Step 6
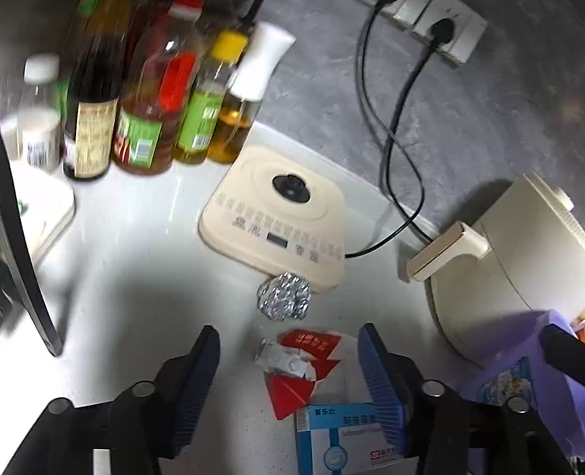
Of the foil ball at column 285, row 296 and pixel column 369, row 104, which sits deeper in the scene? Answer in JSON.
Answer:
{"value": "pixel column 369, row 104"}
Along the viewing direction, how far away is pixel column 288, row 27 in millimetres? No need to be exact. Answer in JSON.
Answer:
{"value_mm": 366}
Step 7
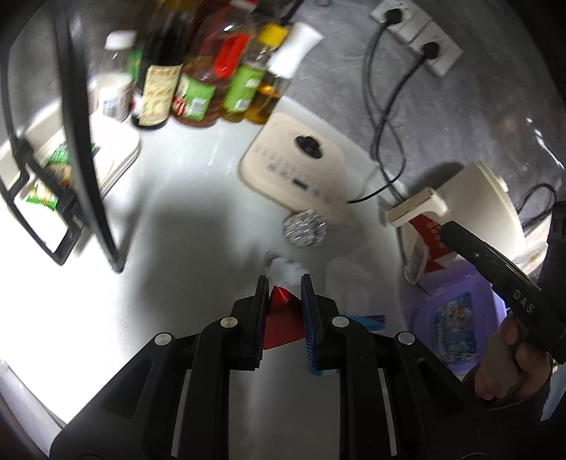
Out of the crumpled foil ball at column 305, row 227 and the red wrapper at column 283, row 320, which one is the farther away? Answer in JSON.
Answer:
{"value": "crumpled foil ball"}
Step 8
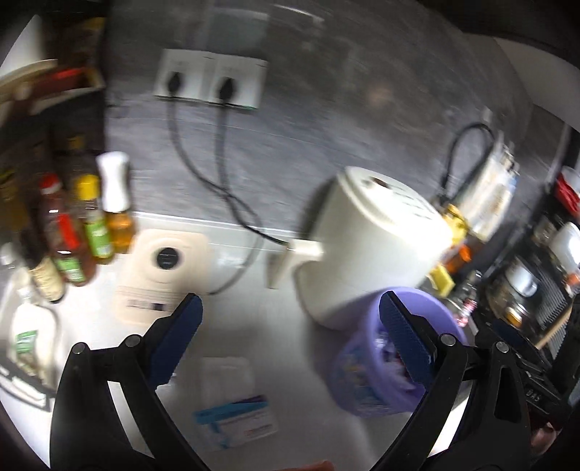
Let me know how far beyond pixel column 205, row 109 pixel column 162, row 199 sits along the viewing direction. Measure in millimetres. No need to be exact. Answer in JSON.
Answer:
{"value_mm": 93}
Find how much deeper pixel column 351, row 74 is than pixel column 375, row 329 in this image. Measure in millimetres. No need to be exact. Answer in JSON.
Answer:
{"value_mm": 81}
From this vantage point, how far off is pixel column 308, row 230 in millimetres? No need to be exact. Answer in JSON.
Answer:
{"value_mm": 534}
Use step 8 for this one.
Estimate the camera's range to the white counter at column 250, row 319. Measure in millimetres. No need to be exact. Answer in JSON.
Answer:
{"value_mm": 377}
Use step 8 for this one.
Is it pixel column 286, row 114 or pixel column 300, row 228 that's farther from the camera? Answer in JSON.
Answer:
{"value": "pixel column 300, row 228"}
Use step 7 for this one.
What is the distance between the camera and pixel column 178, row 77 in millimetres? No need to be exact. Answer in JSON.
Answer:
{"value_mm": 220}
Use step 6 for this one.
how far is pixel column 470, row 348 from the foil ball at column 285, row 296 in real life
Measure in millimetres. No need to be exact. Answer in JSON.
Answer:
{"value_mm": 295}
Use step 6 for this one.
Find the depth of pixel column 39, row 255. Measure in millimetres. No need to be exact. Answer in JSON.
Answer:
{"value_mm": 205}
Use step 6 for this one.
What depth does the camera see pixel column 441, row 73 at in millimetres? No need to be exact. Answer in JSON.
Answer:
{"value_mm": 365}
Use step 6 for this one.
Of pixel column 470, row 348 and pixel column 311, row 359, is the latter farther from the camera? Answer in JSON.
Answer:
{"value": false}
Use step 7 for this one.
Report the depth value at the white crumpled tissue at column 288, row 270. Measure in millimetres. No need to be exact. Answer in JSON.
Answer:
{"value_mm": 248}
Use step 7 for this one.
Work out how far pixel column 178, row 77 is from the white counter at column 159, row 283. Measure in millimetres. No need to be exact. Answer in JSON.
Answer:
{"value_mm": 262}
